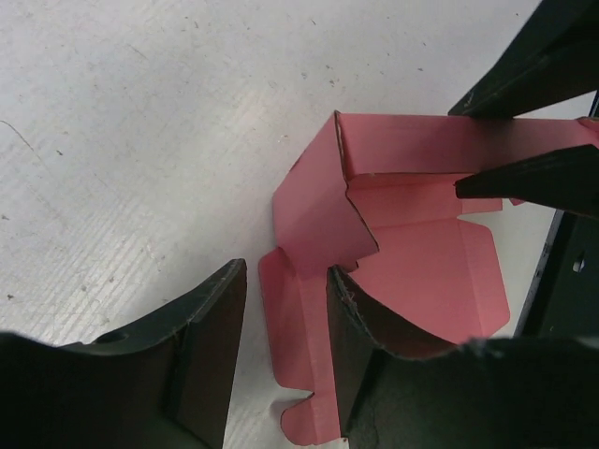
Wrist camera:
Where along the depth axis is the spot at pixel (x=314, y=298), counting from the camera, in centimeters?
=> Around 19.1 centimeters
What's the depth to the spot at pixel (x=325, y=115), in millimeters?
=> Around 217 millimeters
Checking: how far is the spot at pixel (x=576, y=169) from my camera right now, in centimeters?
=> Around 10.0 centimeters
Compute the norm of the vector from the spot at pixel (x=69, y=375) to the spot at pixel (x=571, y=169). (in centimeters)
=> Around 12.3 centimeters
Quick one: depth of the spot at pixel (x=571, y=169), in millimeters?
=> Around 101 millimeters
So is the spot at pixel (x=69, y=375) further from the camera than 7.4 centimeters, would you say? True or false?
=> False
